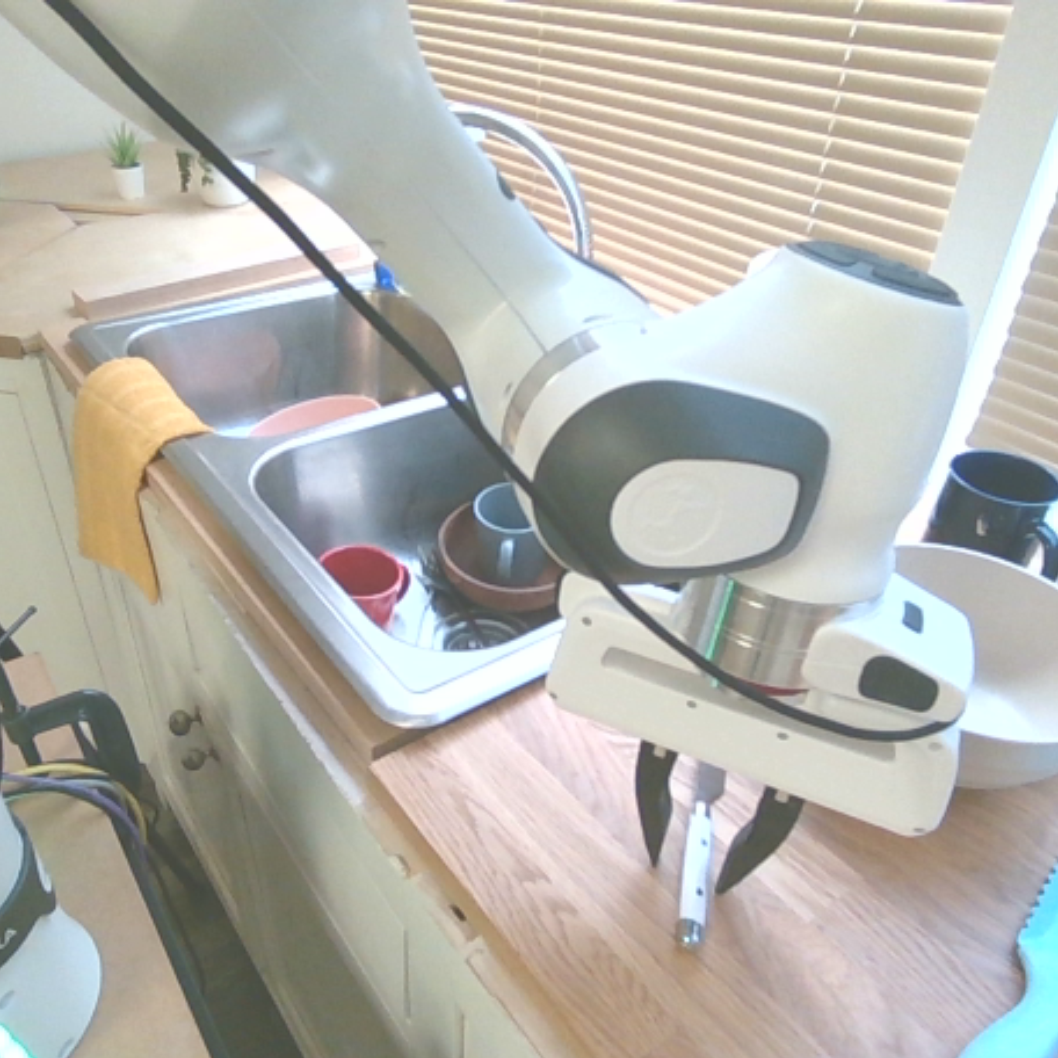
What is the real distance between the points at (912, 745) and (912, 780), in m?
0.020
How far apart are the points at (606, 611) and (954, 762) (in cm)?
16.3
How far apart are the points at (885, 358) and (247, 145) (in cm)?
22.8
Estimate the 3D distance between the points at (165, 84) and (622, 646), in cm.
32.2
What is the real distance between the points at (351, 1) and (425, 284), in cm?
15.2
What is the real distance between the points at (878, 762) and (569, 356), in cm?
23.8
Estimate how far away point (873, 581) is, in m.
0.378
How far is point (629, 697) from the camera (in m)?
0.471
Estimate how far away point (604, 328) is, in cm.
35.4
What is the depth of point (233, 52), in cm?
24.2
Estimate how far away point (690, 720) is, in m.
0.460
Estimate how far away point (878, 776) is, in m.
0.423
